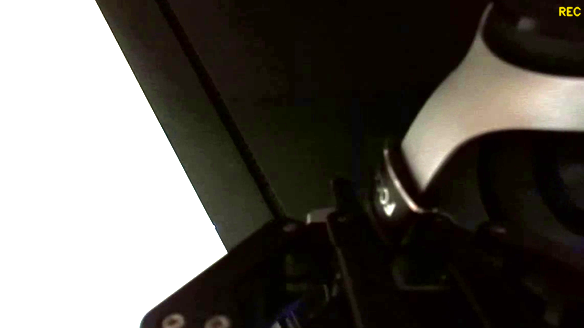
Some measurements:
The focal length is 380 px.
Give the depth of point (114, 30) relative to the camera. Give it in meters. 0.29 metres
